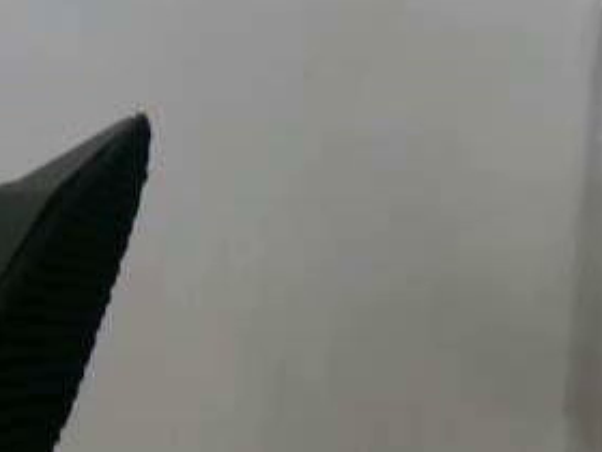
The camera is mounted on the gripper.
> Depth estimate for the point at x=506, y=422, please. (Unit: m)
About 0.488 m.
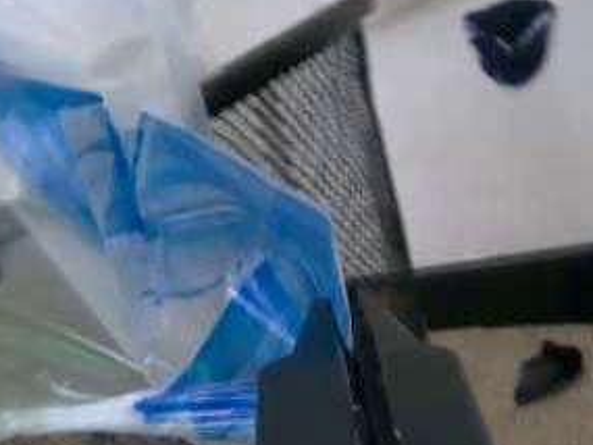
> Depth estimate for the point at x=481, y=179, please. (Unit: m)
About 0.564 m.
